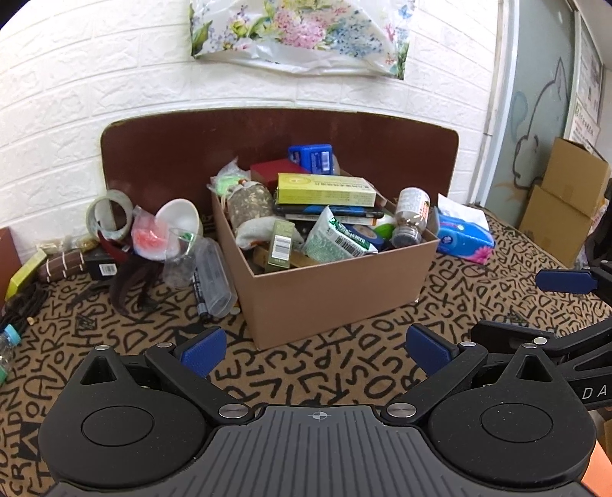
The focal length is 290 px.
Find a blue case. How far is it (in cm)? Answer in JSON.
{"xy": [311, 156], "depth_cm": 42.6}
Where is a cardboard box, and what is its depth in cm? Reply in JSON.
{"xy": [337, 290], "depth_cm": 33.3}
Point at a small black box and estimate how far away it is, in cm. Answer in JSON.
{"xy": [101, 263], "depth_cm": 38.3}
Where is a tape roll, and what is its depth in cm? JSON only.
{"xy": [109, 213], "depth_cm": 43.9}
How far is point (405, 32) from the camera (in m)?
0.460
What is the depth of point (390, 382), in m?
0.310
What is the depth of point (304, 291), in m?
0.310
